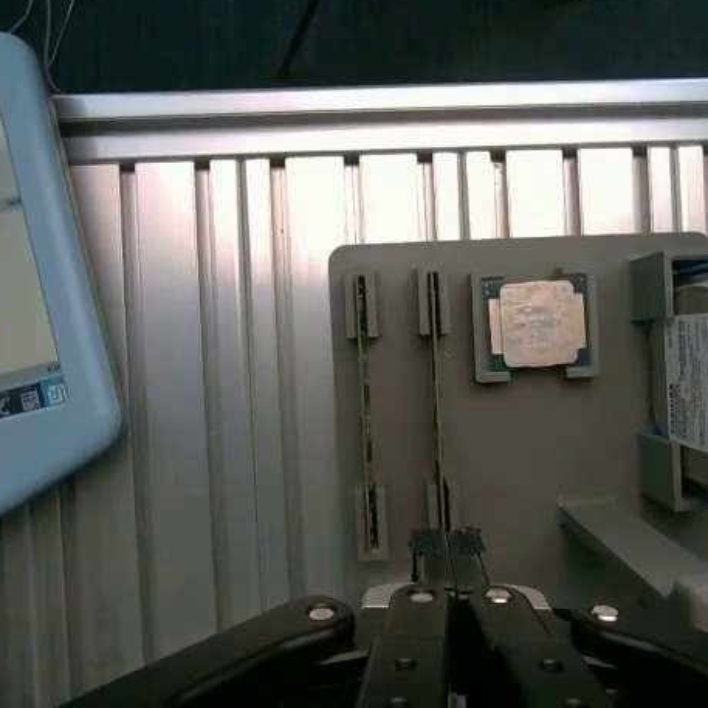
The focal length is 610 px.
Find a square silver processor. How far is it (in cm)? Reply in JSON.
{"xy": [543, 313], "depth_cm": 31.1}
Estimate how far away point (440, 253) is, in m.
0.323
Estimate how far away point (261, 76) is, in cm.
114.2
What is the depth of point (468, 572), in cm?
12.3
